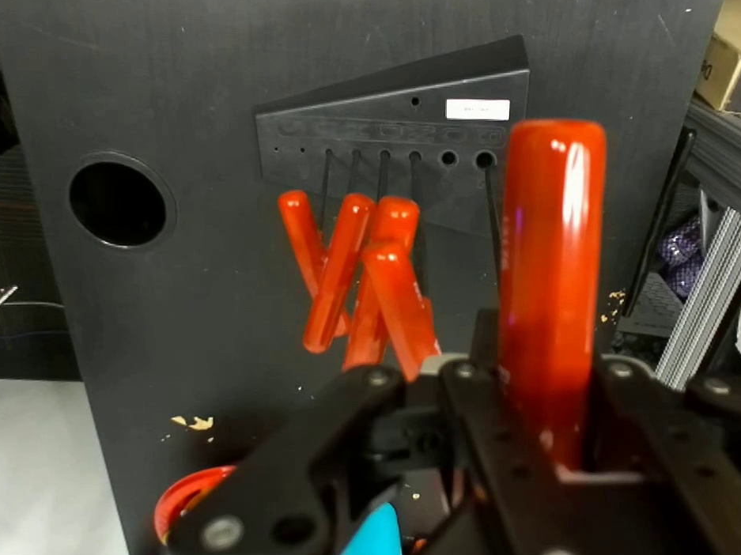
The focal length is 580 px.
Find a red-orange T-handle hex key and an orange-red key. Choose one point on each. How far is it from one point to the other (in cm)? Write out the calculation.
Red-orange T-handle hex key: at (557, 147), depth: about 11.9 cm
Orange-red key: at (357, 204), depth: about 23.3 cm
Offset across the image: about 5.2 cm
Depth offset = 23.3 - 11.9 = 11.4 cm
Straight-line distance = sqrt(offset across the image^2 + depth offset^2) = sqrt(5.2^2 + 11.4^2) = 12.5 cm
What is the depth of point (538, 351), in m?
0.126
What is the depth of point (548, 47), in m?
0.411
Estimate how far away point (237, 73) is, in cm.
40.9
